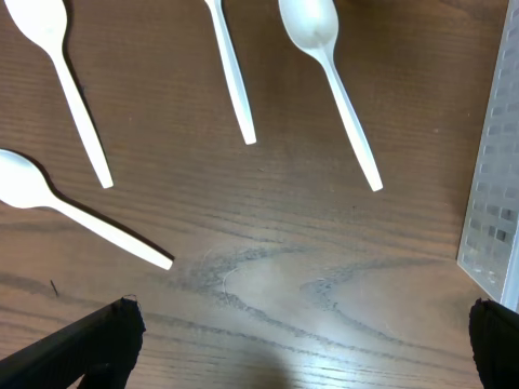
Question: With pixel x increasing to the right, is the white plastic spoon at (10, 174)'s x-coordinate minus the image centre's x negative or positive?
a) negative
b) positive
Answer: a)

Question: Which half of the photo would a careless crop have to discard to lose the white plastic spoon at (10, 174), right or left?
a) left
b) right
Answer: a)

